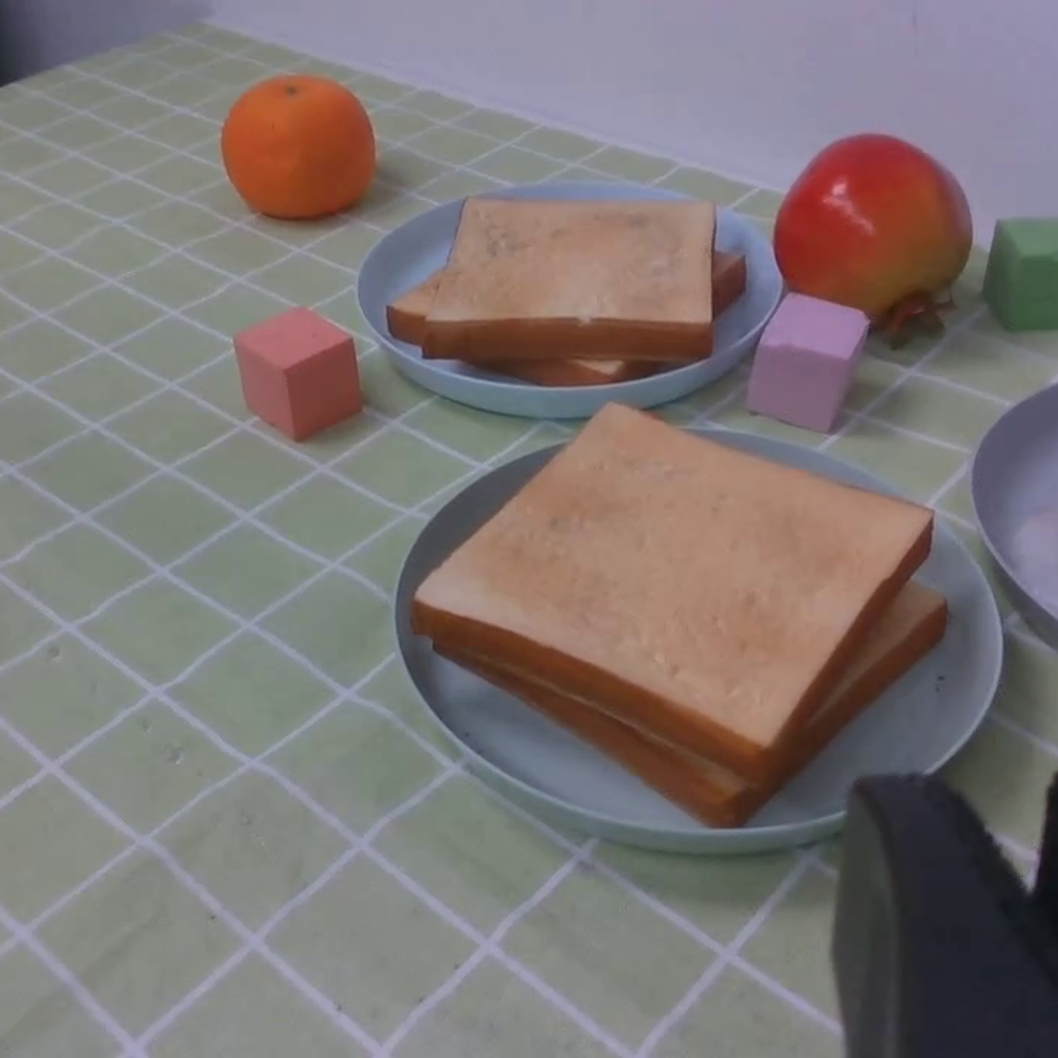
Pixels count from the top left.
From the image, the width of the toast at pixel column 681, row 575 is estimated at 11.4 centimetres.
Relative to the camera, the toast at pixel column 681, row 575 sits at a depth of 39.1 centimetres.
The real-world distance between the toast at pixel column 681, row 575 and the plate at pixel column 529, row 758 is approximately 7.0 centimetres.
